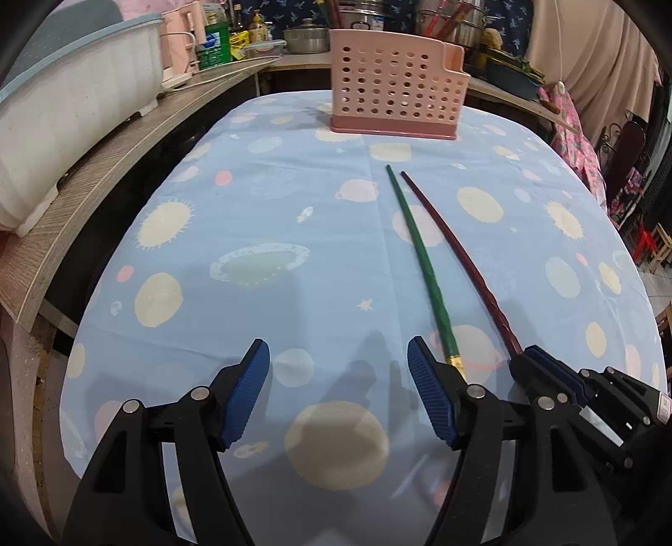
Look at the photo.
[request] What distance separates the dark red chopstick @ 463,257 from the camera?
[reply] About 18.3 cm.
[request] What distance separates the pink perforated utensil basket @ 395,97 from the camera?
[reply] About 26.6 cm.
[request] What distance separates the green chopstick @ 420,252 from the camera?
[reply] About 18.5 cm.
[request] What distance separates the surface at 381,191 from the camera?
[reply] About 23.0 cm.
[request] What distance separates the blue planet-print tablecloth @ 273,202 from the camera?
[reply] About 22.1 cm.
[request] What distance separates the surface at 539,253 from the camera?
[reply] About 19.0 cm.
